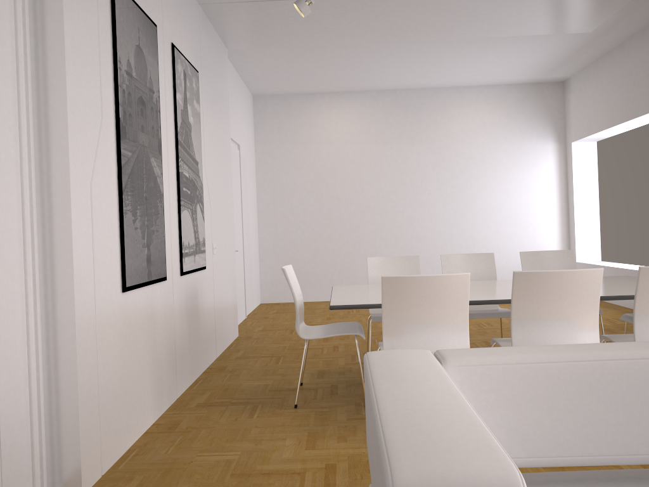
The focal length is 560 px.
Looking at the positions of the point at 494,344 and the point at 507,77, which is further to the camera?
the point at 507,77

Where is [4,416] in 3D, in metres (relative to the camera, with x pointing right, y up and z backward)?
(-1.31, -0.75, -2.30)

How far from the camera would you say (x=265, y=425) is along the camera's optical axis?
346cm

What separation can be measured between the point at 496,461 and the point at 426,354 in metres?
0.66

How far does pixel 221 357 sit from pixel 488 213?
5.63 metres

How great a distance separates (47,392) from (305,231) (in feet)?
22.9

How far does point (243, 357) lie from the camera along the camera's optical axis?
211 inches

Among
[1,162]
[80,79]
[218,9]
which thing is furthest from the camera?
[218,9]

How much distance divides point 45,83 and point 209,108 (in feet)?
9.65

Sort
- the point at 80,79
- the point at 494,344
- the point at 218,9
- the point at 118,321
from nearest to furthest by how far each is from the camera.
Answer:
the point at 80,79 → the point at 118,321 → the point at 494,344 → the point at 218,9

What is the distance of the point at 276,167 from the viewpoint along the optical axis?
373 inches

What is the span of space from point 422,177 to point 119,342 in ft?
23.1

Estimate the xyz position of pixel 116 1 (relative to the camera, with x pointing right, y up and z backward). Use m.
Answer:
(-1.18, 1.31, -3.19)

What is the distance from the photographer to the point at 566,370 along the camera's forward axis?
135 cm

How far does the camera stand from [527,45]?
737 centimetres

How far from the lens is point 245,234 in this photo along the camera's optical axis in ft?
27.1

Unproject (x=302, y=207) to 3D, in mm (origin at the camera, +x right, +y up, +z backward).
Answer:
(-368, 404, -9453)

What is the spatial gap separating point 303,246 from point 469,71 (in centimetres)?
381

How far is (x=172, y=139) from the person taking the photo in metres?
4.22

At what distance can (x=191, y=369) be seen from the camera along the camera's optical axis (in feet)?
14.8

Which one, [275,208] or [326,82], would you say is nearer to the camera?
[326,82]

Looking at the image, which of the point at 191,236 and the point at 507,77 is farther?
the point at 507,77

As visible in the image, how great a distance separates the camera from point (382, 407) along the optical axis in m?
1.03
